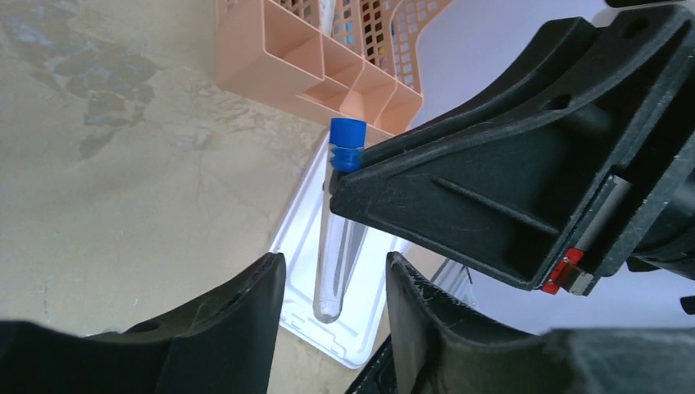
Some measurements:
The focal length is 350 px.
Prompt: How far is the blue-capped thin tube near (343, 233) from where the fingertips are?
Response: 2.3 centimetres

